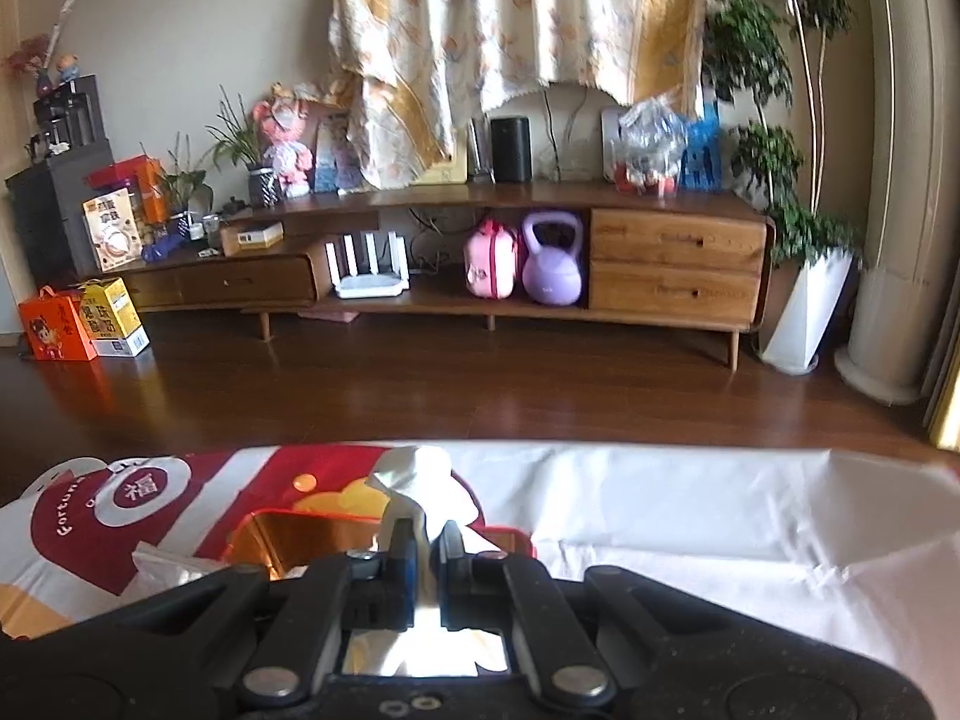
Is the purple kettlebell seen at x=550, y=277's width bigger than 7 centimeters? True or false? True
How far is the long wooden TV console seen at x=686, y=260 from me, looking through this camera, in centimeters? 121.9 centimeters
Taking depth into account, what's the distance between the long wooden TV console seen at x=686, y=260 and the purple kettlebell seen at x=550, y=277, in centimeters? 38.0 centimeters
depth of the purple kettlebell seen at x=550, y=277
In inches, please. 54.2 inches
